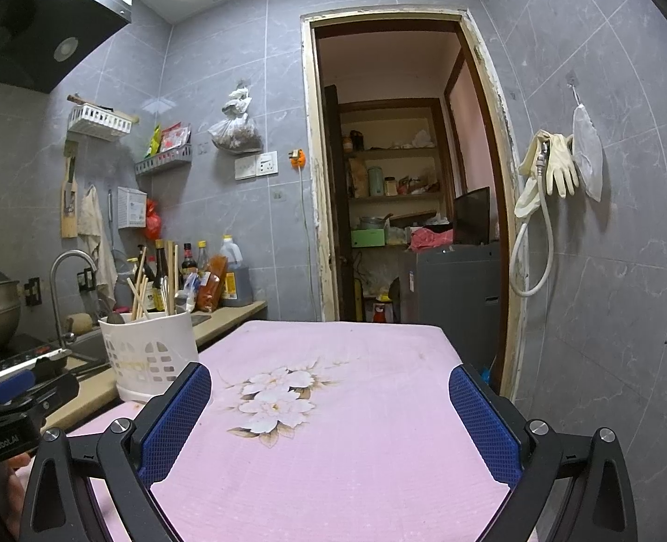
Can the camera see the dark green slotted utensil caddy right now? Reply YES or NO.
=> NO
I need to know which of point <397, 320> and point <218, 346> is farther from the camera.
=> point <397, 320>
